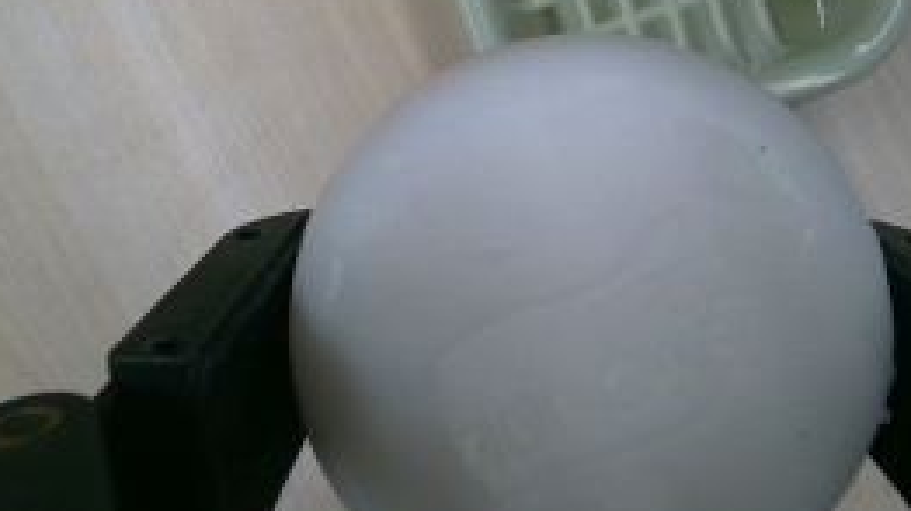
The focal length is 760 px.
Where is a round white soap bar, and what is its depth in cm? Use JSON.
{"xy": [592, 307], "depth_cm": 7.0}
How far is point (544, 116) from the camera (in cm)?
7.2
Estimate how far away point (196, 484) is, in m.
0.068
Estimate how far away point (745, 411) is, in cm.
7.2
